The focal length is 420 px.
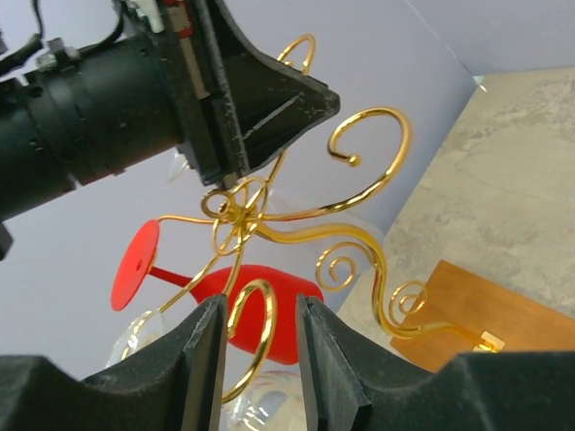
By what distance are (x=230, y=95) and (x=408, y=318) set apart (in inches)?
15.10

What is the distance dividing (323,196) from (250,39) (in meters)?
0.231

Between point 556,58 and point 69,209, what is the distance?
610mm

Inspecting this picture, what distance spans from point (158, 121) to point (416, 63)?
524 mm

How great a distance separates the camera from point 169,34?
0.542ft

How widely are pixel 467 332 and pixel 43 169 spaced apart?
401 mm

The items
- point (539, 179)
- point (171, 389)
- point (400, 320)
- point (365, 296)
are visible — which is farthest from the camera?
point (365, 296)

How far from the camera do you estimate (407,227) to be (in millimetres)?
599

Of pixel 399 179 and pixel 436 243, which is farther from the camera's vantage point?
pixel 399 179

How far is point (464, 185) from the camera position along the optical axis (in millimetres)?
556

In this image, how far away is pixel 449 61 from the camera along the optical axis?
2.088ft

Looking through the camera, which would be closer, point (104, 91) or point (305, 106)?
point (104, 91)

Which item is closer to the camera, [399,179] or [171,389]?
[171,389]

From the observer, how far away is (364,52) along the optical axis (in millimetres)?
581

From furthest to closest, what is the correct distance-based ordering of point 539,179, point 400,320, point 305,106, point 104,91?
point 400,320
point 539,179
point 305,106
point 104,91

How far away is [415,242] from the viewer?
573 millimetres

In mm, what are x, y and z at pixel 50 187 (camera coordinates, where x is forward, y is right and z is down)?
(181, -105, -12)

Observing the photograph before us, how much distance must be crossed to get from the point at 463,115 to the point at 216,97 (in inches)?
20.67

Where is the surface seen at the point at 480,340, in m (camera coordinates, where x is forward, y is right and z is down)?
(0.415, 0.186, 0.121)

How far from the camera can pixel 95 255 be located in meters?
0.498

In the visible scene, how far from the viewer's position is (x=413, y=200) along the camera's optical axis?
0.616m

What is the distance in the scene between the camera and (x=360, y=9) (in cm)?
56.5

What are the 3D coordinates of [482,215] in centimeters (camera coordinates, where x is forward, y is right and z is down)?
(51.4, 23.2, -0.1)
